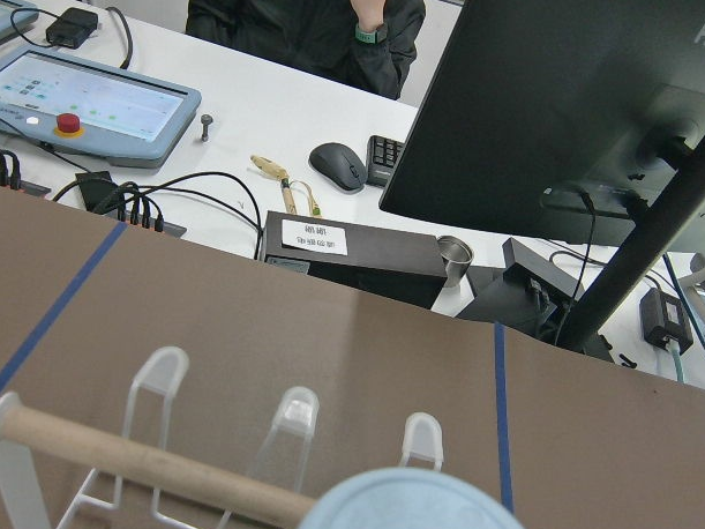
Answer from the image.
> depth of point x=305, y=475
40.1 centimetres.
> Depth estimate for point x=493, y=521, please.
13.1 centimetres.
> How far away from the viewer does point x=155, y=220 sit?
64.7 centimetres.
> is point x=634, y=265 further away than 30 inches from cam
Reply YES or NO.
NO.
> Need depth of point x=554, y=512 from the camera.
43.2 centimetres.
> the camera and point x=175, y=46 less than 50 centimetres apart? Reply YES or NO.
NO.
